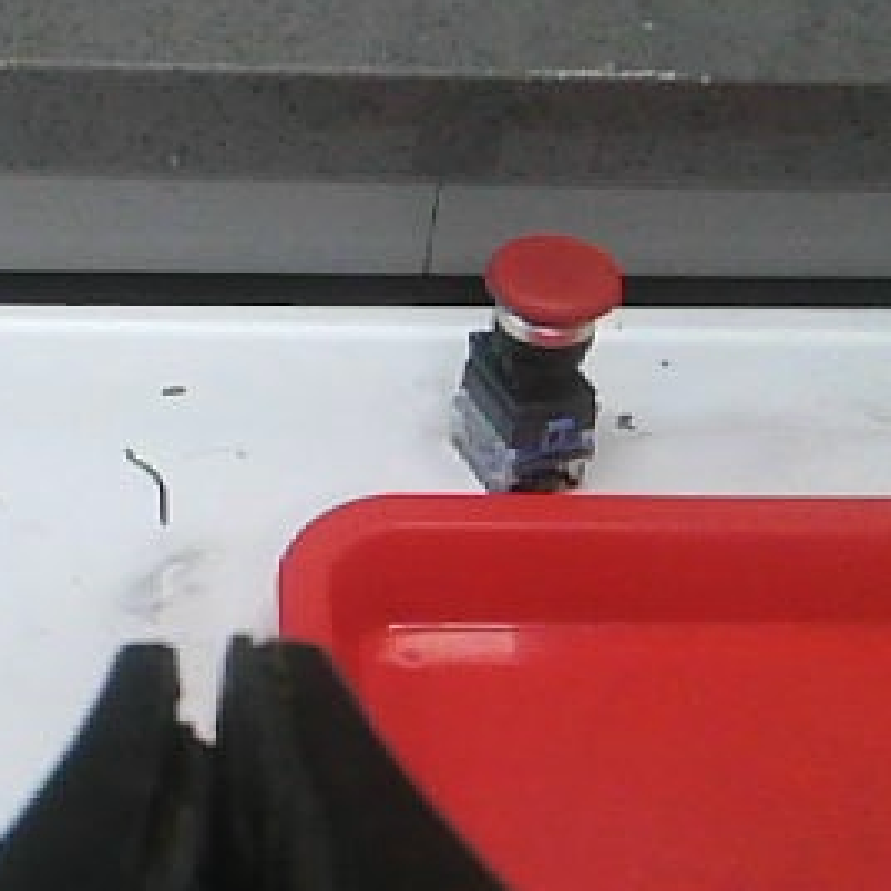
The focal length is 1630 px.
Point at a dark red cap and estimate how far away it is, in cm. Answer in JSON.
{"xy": [553, 280], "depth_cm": 46.1}
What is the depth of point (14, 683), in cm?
44.0
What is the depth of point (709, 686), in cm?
44.6
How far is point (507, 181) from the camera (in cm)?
55.2
